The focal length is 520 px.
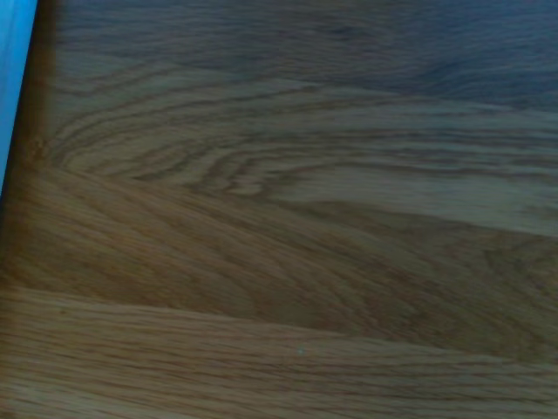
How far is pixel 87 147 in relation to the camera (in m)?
0.22

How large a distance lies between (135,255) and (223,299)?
0.04 m

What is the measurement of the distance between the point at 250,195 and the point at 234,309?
0.05m

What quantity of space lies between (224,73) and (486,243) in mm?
128

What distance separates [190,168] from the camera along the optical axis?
0.715 feet

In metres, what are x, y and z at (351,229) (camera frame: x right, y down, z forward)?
(0.027, 0.007, 0.215)

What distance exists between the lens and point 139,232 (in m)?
0.22

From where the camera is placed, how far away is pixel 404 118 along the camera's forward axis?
0.712 feet

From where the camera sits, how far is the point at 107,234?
21.7 cm

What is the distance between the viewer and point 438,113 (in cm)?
21.7

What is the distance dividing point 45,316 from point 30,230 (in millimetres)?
36

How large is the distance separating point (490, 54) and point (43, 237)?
200mm

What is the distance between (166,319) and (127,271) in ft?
0.09

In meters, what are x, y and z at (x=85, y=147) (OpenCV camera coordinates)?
(-0.084, -0.027, 0.219)

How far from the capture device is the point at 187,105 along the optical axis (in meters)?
0.22

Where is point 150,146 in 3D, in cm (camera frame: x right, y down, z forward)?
(-5.7, -2.8, 21.9)

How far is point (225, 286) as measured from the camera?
21.5cm

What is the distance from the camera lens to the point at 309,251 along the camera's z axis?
0.21 m
